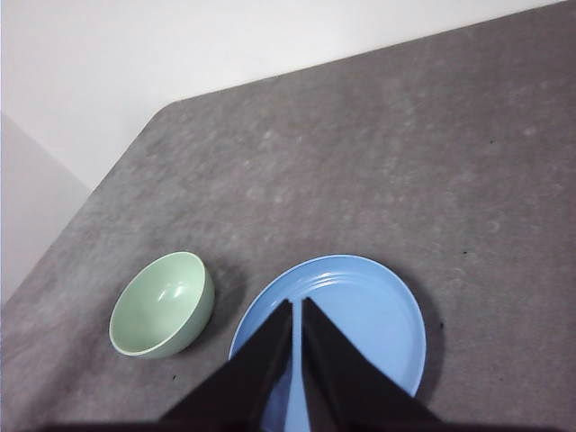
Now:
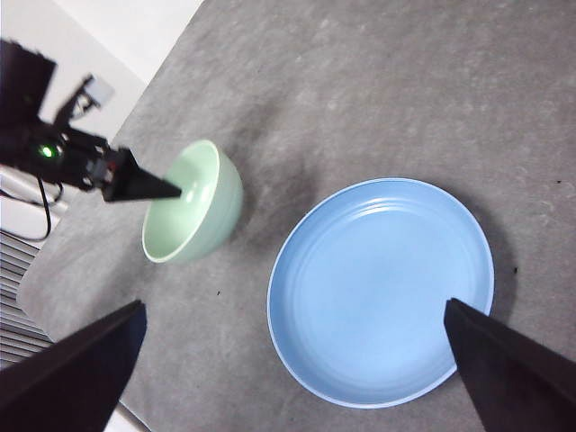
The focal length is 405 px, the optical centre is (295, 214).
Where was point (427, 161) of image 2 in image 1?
[363, 241]
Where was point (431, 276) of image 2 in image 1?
[375, 337]
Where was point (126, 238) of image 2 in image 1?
[71, 332]
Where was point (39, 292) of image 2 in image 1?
out of view
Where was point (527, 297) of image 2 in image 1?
[453, 346]
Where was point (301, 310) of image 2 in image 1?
hidden
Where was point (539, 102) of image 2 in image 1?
[442, 193]
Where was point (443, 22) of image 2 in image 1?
[364, 135]
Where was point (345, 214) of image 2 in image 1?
[296, 289]
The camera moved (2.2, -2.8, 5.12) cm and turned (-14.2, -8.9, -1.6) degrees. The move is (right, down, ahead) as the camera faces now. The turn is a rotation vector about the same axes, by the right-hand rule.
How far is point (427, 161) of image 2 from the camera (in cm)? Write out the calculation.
Match in image 1: (363, 241)
Lens distortion: small
Without the rotation = (363, 241) rotated by (14.2, 8.9, 1.6) degrees = (432, 142)
Disparity in y = 142 - 161 = -19 px
Pixels from centre = 142 - 214 = -72 px
Depth = (focal length × move down - pixels from centre × move ahead) / disparity = (405 × (-2.8) - (-72) × 5.12) / (-19) = (-1134 - (-368.64)) / (-19) = -765.36 / (-19) = 40.3 cm
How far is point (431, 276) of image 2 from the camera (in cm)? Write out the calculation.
Match in image 1: (375, 337)
Lens distortion: small
Without the rotation = (375, 337) rotated by (14.2, 8.9, 1.6) degrees = (436, 239)
Disparity in y = 239 - 276 = -37 px
Pixels from centre = 239 - 214 = 25 px
Depth = (focal length × move down - pixels from centre × move ahead) / disparity = (405 × (-2.8) - 25 × 5.12) / (-37) = (-1134 - 128) / (-37) = -1262 / (-37) = 34.1 cm
